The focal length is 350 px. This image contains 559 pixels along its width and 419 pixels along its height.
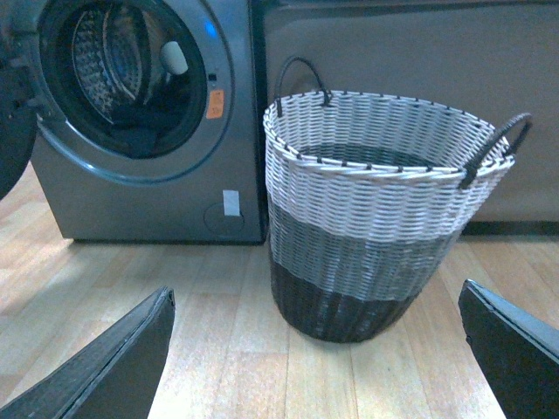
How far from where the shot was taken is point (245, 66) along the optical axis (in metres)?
0.73

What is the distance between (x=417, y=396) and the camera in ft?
2.06

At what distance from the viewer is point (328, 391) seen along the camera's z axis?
2.106 feet

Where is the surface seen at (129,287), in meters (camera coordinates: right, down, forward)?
(-0.394, 0.194, 0.910)

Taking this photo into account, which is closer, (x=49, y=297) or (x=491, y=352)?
(x=491, y=352)

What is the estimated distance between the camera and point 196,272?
3.075ft

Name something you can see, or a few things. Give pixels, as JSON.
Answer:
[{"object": "woven basket", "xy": [376, 219]}]

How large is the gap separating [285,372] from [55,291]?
633 mm

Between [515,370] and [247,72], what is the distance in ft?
2.46

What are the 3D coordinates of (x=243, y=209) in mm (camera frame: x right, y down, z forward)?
(-96, -10, 915)

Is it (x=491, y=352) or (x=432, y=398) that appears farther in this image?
(x=432, y=398)

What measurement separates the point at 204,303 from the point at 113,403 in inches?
31.59

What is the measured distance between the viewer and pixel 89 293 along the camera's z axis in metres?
0.88

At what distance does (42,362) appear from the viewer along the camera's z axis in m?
0.72

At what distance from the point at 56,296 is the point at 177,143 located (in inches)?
19.63

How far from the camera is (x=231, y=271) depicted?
93.8 cm

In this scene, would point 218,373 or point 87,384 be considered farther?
point 218,373

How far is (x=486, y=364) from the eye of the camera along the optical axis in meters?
0.09
